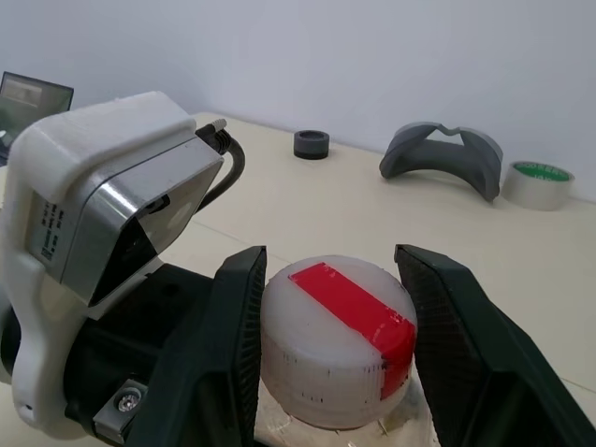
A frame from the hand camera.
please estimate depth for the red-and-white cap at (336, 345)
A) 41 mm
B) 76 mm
B
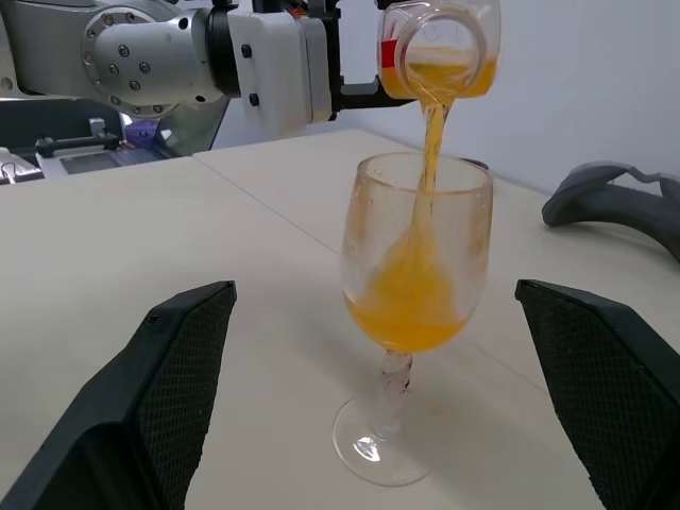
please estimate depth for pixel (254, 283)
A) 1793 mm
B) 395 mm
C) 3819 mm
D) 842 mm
B
